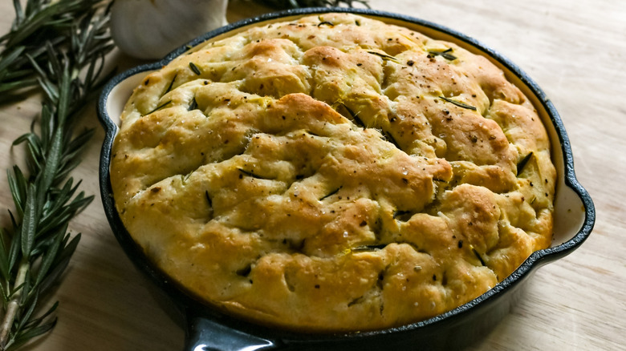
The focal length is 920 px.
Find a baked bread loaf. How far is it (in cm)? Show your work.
Position in the image: (332, 174)
Opposite edges: (114, 164), (554, 183)
Size in pixels = √((554 − 114)² + (183 − 164)²) = 440 px
Physical size ≈ 23.5 cm
Depth = focal length × physical size ÷ size in pixels = 920 × 23.5 ÷ 440 = 49.1 cm
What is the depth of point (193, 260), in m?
0.464
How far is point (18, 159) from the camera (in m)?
0.603
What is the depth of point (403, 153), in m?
0.492
